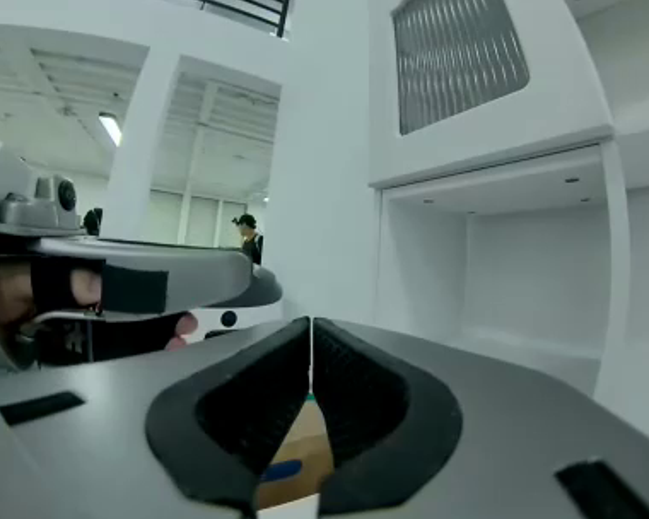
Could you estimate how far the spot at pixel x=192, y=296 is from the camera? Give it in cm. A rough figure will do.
11cm

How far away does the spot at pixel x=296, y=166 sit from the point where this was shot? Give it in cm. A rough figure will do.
126cm

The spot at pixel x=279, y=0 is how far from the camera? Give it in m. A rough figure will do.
1.60m

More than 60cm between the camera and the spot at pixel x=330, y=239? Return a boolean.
true

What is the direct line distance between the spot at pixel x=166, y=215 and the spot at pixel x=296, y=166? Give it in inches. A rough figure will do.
187in

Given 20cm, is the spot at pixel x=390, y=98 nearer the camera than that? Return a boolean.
false

